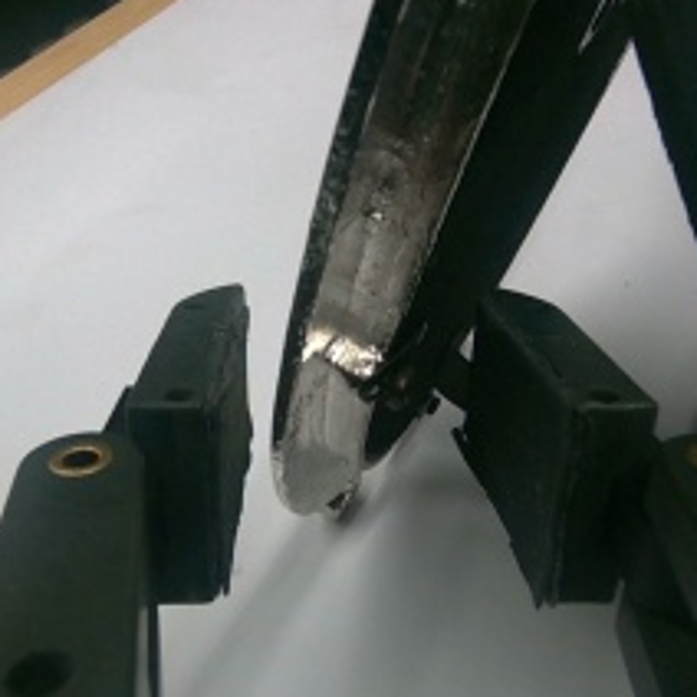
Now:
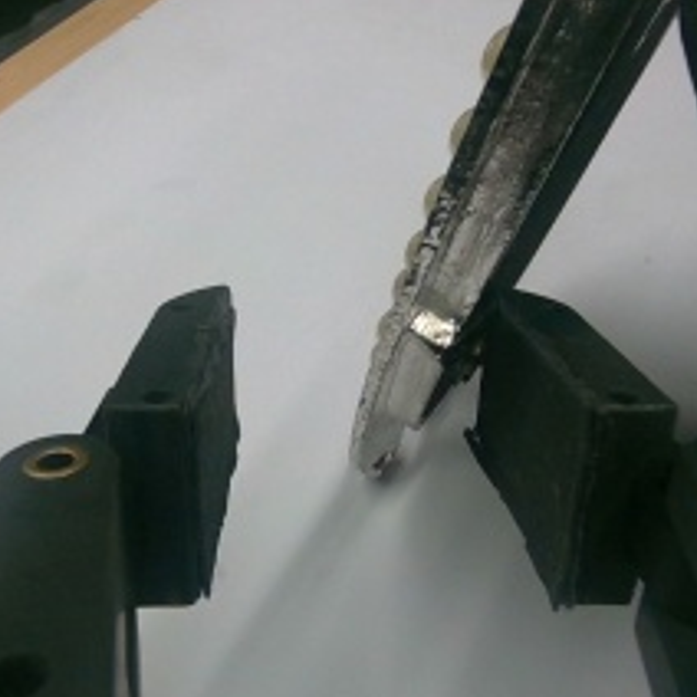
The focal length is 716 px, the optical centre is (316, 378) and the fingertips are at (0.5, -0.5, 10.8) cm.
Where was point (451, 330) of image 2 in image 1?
[372, 359]
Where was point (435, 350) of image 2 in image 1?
[353, 382]
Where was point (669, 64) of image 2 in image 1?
[629, 80]
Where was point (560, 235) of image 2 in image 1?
[534, 254]
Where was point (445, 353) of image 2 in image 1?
[364, 386]
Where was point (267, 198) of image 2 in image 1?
[234, 225]
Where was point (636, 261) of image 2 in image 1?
[614, 284]
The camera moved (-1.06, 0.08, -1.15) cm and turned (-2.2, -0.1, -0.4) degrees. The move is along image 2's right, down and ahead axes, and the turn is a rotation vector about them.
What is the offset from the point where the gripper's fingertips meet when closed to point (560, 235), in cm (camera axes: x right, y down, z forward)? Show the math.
Match in image 1: (534, 254)
Lens distortion: small
With the camera's turn undone = (534, 254) rotated by (2.2, 0.1, 0.4) degrees = (538, 227)
Disparity in x = 538 - 560 = -22 px
Pixels from centre = 538 - 316 = 222 px
Depth = (focal length * move right - pixels from centre * move ahead) / disparity = (716 * (-1.06) - 222 * (-1.15)) / (-22) = (-758.96 - (-255.3)) / (-22) = -503.66 / (-22) = 22.9 cm
Right of the camera = (x - centre x) * depth / focal length = (560 - 316) * 22.9 / 716 = 7.8 cm
Down from the camera = (y - centre y) * depth / focal length = (235 - 378) * 22.9 / 716 = -4.6 cm
From the fingertips = (right, down, depth) - fingertips = (7.8, -4.6, 22.9) - (0.5, -0.5, 10.8) = (7.3, -4.1, 12.1) cm
If I closed now, would that point be between the fingertips? no
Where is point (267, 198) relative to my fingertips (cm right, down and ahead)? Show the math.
Match in image 1: (234, 225)
Lens distortion: small
With the camera's turn undone = (234, 225) rotated by (2.2, 0.1, 0.4) degrees = (236, 195)
Disparity in x = 236 - 267 = -31 px
Pixels from centre = 236 - 316 = -80 px
Depth = (focal length * move right - pixels from centre * move ahead) / disparity = (716 * (-1.06) - (-80) * (-1.15)) / (-31) = (-758.96 - 92) / (-31) = -850.96 / (-31) = 27.5 cm
Right of the camera = (x - centre x) * depth / focal length = (267 - 316) * 27.5 / 716 = -1.9 cm
Down from the camera = (y - centre y) * depth / focal length = (198 - 378) * 27.5 / 716 = -6.9 cm
From the fingertips = (right, down, depth) - fingertips = (-1.9, -6.9, 27.5) - (0.5, -0.5, 10.8) = (-2.4, -6.4, 16.7) cm
If I closed now, would that point be between the fingertips? no
